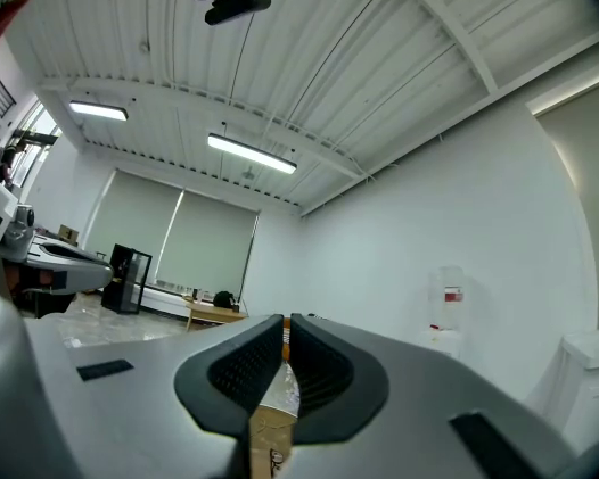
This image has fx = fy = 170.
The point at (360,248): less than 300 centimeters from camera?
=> yes
